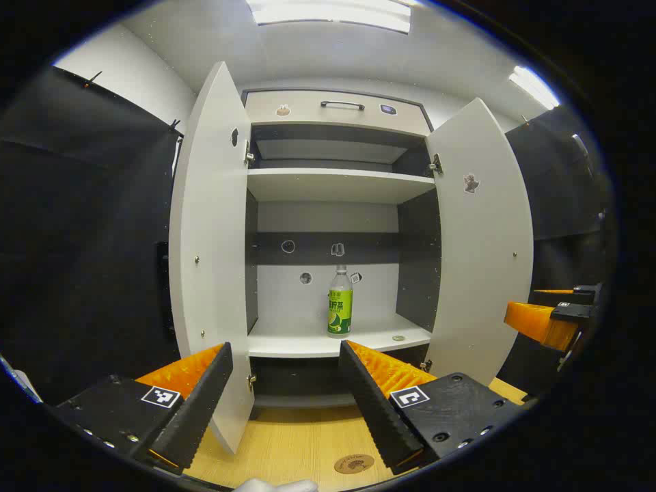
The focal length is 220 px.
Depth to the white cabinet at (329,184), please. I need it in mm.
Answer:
515
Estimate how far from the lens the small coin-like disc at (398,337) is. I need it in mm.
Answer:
508
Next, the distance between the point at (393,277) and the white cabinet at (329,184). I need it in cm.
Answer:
43.0
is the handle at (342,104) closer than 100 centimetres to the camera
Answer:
Yes
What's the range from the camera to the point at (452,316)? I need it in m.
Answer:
0.413
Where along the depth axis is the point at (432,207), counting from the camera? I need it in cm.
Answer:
52.5
